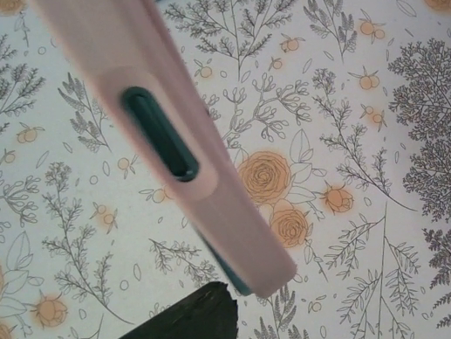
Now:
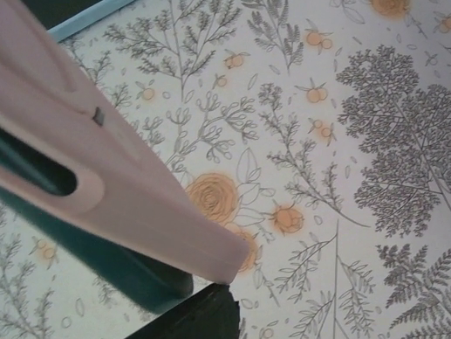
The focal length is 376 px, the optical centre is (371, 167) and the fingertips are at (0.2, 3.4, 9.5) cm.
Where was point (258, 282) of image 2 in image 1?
[308, 258]
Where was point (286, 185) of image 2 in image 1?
[337, 167]
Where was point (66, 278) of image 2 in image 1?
[124, 243]
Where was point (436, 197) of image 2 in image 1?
out of view
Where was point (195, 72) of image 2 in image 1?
[252, 53]
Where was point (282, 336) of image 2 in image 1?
[330, 310]
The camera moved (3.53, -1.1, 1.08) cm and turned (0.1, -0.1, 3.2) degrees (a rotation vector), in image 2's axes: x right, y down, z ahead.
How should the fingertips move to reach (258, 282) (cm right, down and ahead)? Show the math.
Match in image 1: (308, 258)
Lens distortion: small
With the camera's turn undone = (308, 258) rotated by (-0.1, 0.1, -3.2) degrees = (314, 262)
Shift in x = 314 - 258 = 56 px
Pixels from centre = 314 - 371 = -57 px
Depth = (focal length * move right - pixels from centre * move ahead) / shift = (376 * 3.53 - (-57) * 1.08) / 56 = (1327.28 - (-61.56)) / 56 = 1388.84 / 56 = 24.8 cm
Right of the camera = (x - centre x) * depth / focal length = (258 - 371) * 24.8 / 376 = -7.5 cm
Down from the camera = (y - centre y) * depth / focal length = (282 - 167) * 24.8 / 376 = 7.6 cm
Offset = (right, down, depth) - fingertips = (-7.5, 7.6, 24.8) - (0.2, 3.4, 9.5) = (-7.7, 4.2, 15.3) cm
Between the fingers? no
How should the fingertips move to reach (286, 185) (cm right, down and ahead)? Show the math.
Match in image 1: (337, 167)
Lens distortion: small
With the camera's turn undone = (337, 167) rotated by (-0.1, 0.1, -3.2) degrees = (338, 170)
Shift in x = 338 - 286 = 52 px
Pixels from centre = 338 - 371 = -33 px
Depth = (focal length * move right - pixels from centre * move ahead) / shift = (376 * 3.53 - (-33) * 1.08) / 52 = (1327.28 - (-35.64)) / 52 = 1362.92 / 52 = 26.2 cm
Right of the camera = (x - centre x) * depth / focal length = (286 - 371) * 26.2 / 376 = -5.9 cm
Down from the camera = (y - centre y) * depth / focal length = (185 - 167) * 26.2 / 376 = 1.3 cm
Offset = (right, down, depth) - fingertips = (-5.9, 1.3, 26.2) - (0.2, 3.4, 9.5) = (-6.1, -2.1, 16.7) cm
Between the fingers? no
